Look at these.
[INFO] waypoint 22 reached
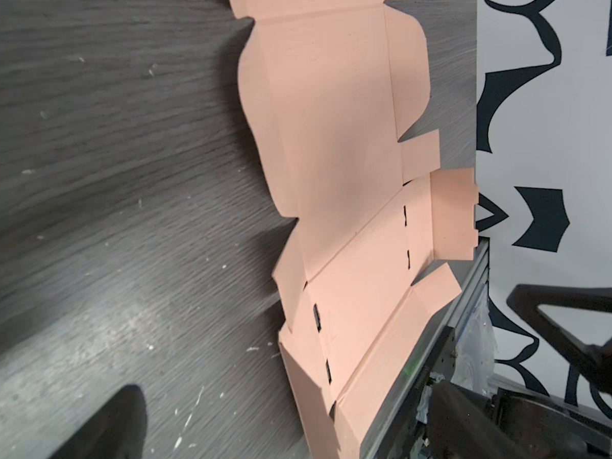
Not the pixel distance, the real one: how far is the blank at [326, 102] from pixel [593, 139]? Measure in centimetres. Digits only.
45.7
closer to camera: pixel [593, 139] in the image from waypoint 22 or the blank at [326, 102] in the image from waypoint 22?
blank at [326, 102] in the image from waypoint 22
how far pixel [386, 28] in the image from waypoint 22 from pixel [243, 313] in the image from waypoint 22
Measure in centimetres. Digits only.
21.9
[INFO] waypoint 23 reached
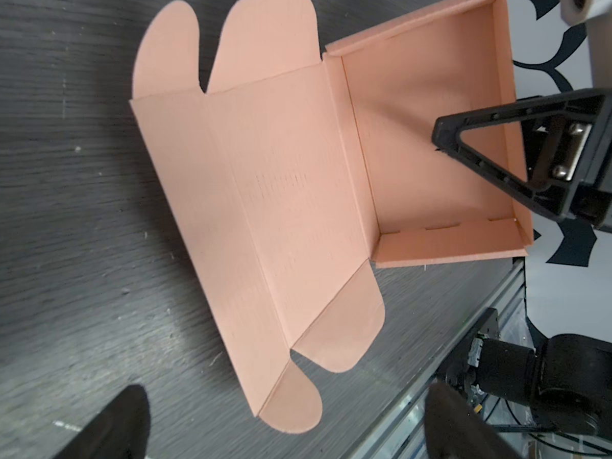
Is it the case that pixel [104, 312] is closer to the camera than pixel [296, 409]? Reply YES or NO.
YES
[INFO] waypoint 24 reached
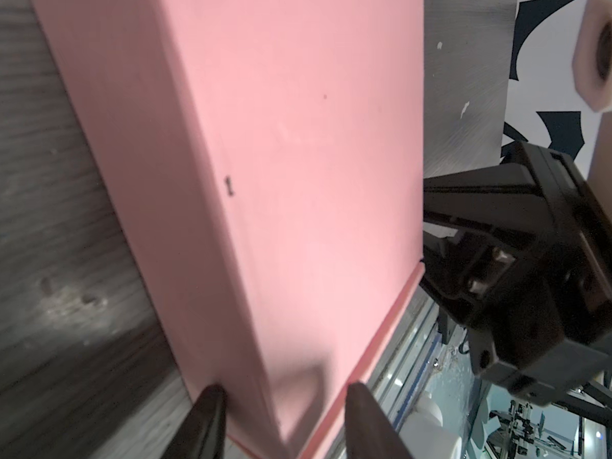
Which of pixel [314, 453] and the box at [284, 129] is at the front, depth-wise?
box at [284, 129]
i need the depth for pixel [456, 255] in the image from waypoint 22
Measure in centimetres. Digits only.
37.1
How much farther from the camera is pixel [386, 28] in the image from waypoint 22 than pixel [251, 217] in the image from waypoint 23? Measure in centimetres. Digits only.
6.6
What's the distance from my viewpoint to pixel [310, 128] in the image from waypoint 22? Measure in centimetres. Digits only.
20.0
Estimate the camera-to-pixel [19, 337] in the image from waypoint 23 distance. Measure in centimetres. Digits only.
12.0
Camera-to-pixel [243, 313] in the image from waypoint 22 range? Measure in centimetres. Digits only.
17.9
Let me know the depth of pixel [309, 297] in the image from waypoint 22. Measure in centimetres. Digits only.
22.0
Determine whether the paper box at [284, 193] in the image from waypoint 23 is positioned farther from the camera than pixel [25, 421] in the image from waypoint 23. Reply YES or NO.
YES
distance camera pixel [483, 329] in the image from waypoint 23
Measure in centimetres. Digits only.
49.0
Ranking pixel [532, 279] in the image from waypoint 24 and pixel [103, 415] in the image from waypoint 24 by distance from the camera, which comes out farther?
pixel [532, 279] in the image from waypoint 24
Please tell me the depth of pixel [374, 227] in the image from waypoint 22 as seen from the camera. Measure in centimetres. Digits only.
28.0
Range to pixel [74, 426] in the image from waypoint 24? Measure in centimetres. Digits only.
8.4
